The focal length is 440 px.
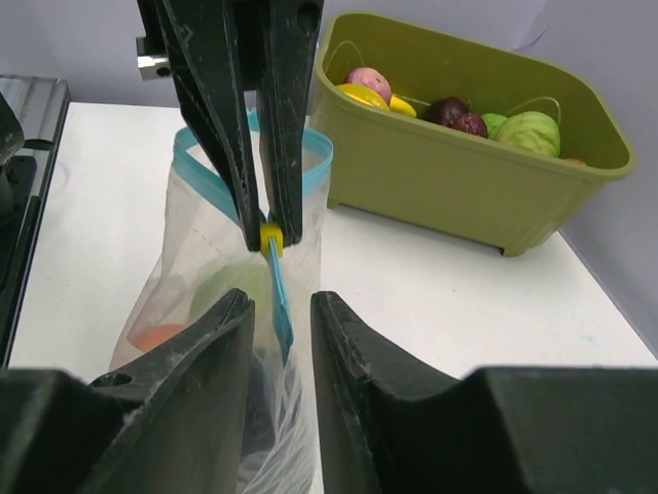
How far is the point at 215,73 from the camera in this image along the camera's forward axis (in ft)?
0.460

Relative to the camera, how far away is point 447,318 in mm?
523

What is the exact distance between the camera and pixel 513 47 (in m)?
0.802

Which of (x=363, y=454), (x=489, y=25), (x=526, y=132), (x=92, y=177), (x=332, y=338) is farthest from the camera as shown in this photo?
(x=489, y=25)

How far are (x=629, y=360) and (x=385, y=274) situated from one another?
30.4cm

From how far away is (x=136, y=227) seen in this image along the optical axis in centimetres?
49.3

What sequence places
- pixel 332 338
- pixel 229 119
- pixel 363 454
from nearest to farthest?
pixel 363 454 → pixel 332 338 → pixel 229 119

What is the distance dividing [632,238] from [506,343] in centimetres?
26.2

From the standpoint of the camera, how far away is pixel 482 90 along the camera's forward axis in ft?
2.329

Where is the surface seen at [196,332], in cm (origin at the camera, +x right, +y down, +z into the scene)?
(-3.1, 2.0, 10.2)

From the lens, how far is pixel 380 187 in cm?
55.0

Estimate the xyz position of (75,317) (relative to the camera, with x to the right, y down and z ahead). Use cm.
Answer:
(-24.4, 6.8, 40.5)

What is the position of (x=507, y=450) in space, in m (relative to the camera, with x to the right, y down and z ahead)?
(0.013, 0.014, 0.033)

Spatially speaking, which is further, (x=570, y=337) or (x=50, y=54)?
(x=50, y=54)

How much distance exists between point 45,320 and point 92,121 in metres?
0.329

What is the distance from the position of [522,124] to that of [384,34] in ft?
0.787

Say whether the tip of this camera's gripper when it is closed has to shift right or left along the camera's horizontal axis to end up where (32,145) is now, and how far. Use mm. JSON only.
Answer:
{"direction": "left", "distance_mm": 364}

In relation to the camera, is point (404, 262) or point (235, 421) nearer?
point (235, 421)

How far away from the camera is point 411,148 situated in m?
0.495

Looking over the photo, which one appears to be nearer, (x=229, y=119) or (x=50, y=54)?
(x=229, y=119)

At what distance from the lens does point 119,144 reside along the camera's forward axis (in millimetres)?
581

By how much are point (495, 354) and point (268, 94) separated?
1.461 ft

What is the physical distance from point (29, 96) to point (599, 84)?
2.711 ft

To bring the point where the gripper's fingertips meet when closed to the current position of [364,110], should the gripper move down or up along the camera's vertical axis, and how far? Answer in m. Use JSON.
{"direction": "up", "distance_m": 0.158}

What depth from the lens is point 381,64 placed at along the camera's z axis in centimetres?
69.7

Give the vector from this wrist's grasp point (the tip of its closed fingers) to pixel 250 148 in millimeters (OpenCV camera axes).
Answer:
(-12, -52, 7)

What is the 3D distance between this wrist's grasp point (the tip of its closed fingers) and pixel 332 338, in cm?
4.9
